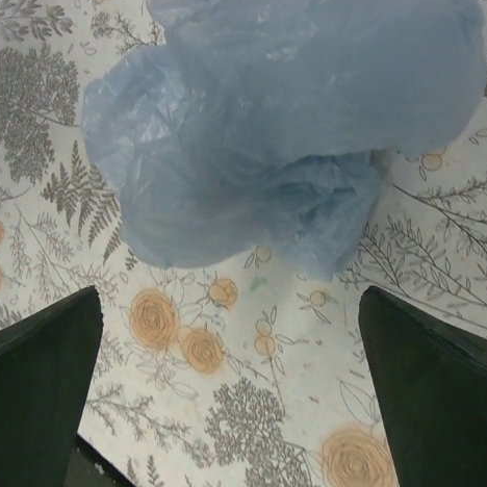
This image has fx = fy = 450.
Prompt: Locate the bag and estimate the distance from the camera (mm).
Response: [286, 123], 138 mm

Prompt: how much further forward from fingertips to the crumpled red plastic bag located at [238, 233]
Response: Crumpled red plastic bag not found.

